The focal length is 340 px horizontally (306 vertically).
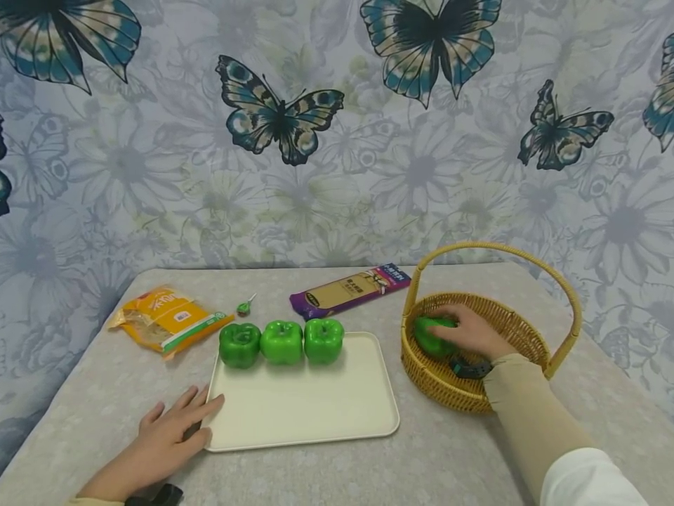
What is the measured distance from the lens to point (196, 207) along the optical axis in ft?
2.471

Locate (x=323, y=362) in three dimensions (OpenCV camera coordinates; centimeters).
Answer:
(-2.3, 21.1, 58.9)

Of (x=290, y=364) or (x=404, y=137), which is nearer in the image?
(x=290, y=364)

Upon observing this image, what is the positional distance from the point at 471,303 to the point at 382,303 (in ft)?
0.610

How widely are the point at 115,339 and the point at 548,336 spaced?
33.74 inches

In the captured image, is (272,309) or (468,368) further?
(272,309)

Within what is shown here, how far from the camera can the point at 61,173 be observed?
0.587m

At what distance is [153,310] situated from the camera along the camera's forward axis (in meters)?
0.649

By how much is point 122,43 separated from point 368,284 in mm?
662

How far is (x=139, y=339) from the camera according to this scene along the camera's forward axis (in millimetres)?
633

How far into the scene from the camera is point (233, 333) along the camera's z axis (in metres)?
0.575

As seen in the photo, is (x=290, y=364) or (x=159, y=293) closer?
(x=290, y=364)

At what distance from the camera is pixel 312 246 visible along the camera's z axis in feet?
2.751

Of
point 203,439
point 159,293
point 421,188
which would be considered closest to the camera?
point 203,439

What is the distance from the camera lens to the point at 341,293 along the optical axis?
2.475 feet

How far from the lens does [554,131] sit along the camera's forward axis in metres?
0.730

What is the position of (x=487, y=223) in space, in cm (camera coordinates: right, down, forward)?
(38.1, -8.3, 85.0)

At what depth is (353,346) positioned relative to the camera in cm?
64.5

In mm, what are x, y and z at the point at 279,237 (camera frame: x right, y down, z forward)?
(-143, -42, 840)

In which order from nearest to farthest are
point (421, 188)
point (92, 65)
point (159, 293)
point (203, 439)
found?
point (203, 439)
point (92, 65)
point (159, 293)
point (421, 188)

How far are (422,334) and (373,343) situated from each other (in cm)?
9.7

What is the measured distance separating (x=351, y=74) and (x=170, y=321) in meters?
0.602

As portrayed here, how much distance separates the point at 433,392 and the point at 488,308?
23.3 cm
